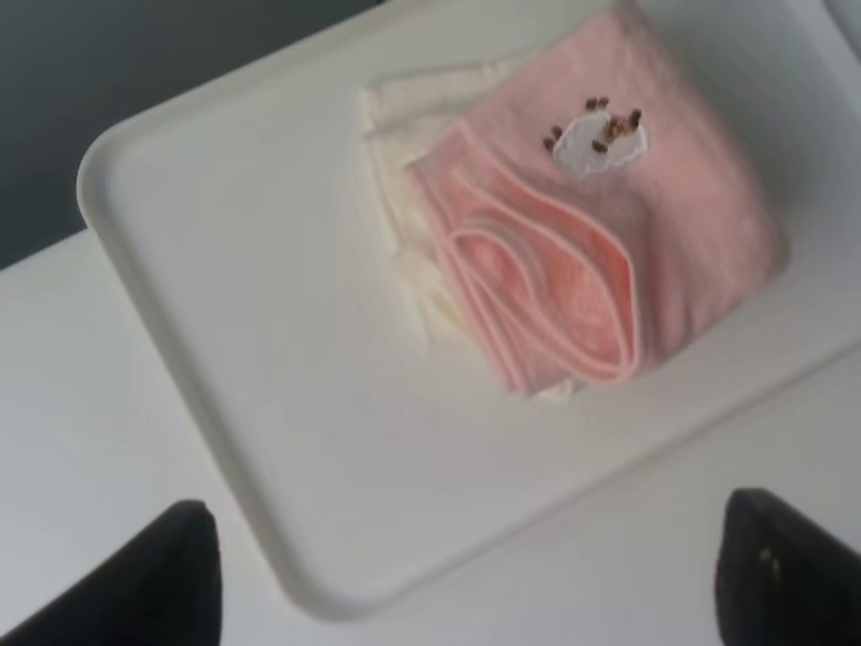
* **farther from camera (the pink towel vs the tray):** tray
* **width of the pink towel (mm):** 125
